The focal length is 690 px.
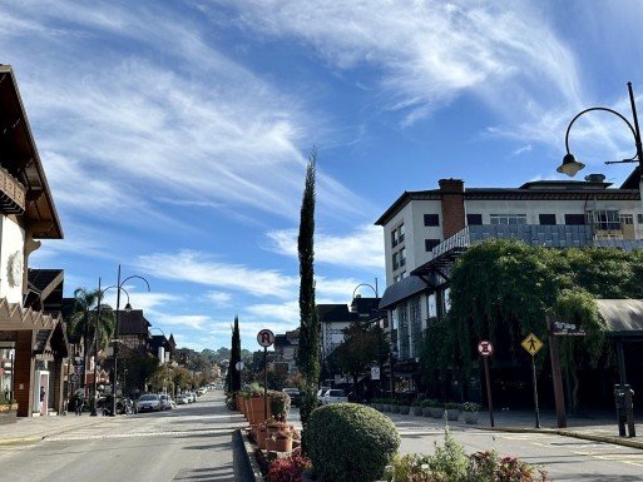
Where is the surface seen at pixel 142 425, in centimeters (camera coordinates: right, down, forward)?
(-860, 885, 3225)

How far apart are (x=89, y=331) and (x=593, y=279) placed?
45.9 metres

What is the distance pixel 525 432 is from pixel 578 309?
7163 mm

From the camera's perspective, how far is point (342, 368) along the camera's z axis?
58.2 metres

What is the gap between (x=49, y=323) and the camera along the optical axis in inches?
1239

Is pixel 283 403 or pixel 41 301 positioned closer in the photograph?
pixel 283 403

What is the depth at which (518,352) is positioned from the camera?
3627cm

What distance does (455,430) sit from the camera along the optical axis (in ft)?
81.5

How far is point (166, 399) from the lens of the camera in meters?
56.5

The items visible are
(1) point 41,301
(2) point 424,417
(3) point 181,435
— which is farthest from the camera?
(1) point 41,301

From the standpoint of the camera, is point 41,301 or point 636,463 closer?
point 636,463

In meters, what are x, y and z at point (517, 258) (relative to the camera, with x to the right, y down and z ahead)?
(9.71, 0.89, 35.04)

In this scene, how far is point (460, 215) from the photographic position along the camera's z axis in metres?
68.7

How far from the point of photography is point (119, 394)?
63595 mm

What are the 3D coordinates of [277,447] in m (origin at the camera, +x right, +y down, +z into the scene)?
(-0.91, 4.26, 14.04)

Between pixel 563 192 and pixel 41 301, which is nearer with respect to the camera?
pixel 41 301

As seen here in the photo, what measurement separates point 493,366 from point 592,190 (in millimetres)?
40699

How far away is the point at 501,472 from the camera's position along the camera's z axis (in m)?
5.09

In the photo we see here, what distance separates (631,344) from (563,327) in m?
12.7

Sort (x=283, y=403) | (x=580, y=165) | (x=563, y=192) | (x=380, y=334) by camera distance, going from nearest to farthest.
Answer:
(x=580, y=165) → (x=283, y=403) → (x=380, y=334) → (x=563, y=192)

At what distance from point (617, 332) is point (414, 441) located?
1307cm

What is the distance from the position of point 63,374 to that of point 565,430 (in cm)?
3671

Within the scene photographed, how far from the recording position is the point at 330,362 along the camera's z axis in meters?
77.2
